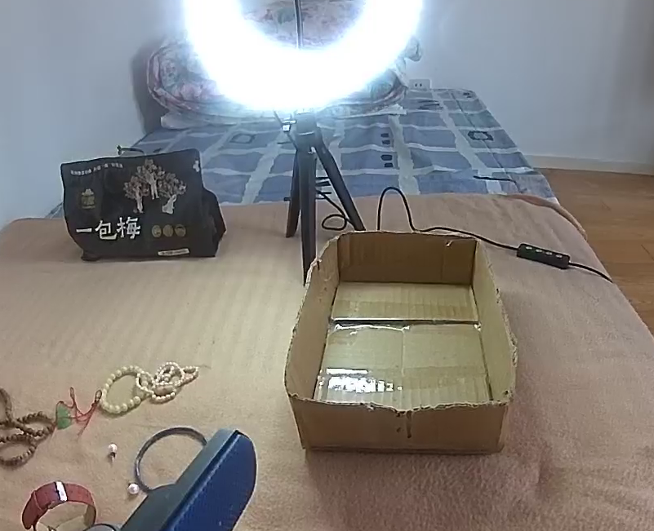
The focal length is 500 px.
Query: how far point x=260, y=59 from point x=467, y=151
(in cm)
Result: The segment joining point x=260, y=59 and point x=467, y=151 has a length of 65.1 centimeters.
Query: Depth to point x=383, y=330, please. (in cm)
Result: The range from the camera to point x=383, y=330 is 49.8 centimeters.
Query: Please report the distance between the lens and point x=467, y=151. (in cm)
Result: From where the picture was taken, point x=467, y=151 is about 106.5 centimeters away.
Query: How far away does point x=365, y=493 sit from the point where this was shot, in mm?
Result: Point x=365, y=493 is at a depth of 343 millimeters.
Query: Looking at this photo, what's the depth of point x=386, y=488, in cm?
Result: From the viewpoint of this photo, point x=386, y=488 is 34.4 centimeters away.
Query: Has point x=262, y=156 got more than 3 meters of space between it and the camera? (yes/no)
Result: No
